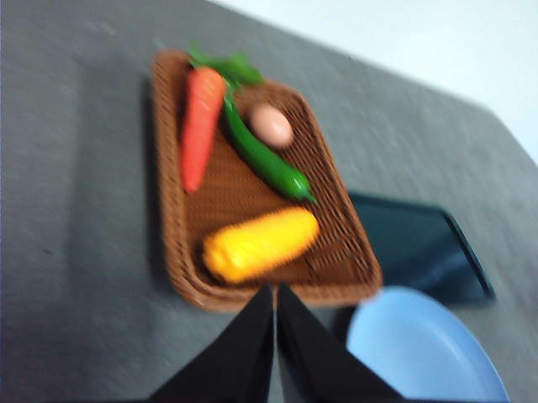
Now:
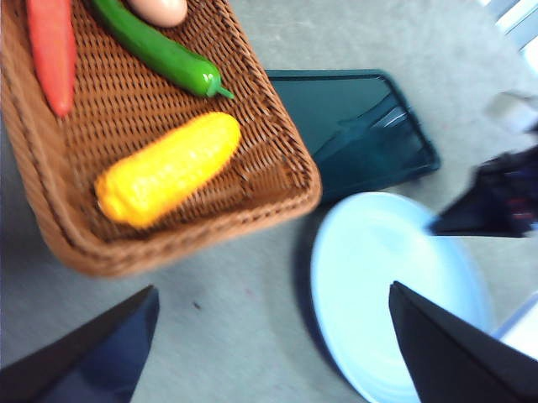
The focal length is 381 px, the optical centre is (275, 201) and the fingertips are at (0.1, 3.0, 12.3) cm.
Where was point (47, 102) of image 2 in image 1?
[182, 182]
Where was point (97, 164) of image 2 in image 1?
[204, 230]
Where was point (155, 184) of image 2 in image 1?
[251, 249]
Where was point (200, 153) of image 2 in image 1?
[286, 235]
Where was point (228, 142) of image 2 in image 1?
[308, 232]
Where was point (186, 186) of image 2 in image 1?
[272, 259]
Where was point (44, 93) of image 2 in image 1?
[182, 175]
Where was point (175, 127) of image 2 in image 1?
[269, 214]
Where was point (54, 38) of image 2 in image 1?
[199, 140]
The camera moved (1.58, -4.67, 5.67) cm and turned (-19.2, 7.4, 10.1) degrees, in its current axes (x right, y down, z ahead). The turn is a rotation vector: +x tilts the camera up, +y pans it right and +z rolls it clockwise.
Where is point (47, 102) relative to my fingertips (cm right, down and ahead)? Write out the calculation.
In image 1: (182, 182)
Lens distortion: small
Corrected for the turn = (182, 182) rotated by (19.2, -7.4, -10.1) degrees = (105, 67)
Parallax in x = 105 - 47 = 58 px
Pixels from centre = 105 - 275 = -170 px
Depth = (focal length × move right - pixels from centre × move ahead) / parallax = (381 × 1.58 - (-170) × 5.67) / 58 = (601.98 - (-963.9)) / 58 = 1565.88 / 58 = 27.0 cm
Right of the camera = (x - centre x) × depth / focal length = (47 - 275) × 27.0 / 381 = -16.2 cm
Down from the camera = (y - centre y) × depth / focal length = (102 - 201) × 27.0 / 381 = -7.0 cm
From the fingertips = (right, down, depth) - fingertips = (-16.2, -7.0, 27.0) - (0.1, 3.0, 12.3) = (-16.3, -10.0, 14.7) cm
If I closed now, would that point be between the fingertips? no
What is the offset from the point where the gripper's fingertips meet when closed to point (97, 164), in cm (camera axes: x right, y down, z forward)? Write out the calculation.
In image 1: (204, 230)
Lens distortion: small
Corrected for the turn = (204, 230) rotated by (19.2, -7.4, -10.1) degrees = (144, 117)
Parallax in x = 144 - 97 = 47 px
Pixels from centre = 144 - 275 = -131 px
Depth = (focal length × move right - pixels from centre × move ahead) / parallax = (381 × 1.58 - (-131) × 5.67) / 47 = (601.98 - (-742.77)) / 47 = 1344.75 / 47 = 28.6 cm
Right of the camera = (x - centre x) × depth / focal length = (97 - 275) × 28.6 / 381 = -13.4 cm
Down from the camera = (y - centre y) × depth / focal length = (164 - 201) × 28.6 / 381 = -2.8 cm
From the fingertips = (right, down, depth) - fingertips = (-13.4, -2.8, 28.6) - (0.1, 3.0, 12.3) = (-13.5, -5.8, 16.3) cm
If I closed now, would that point be between the fingertips? no
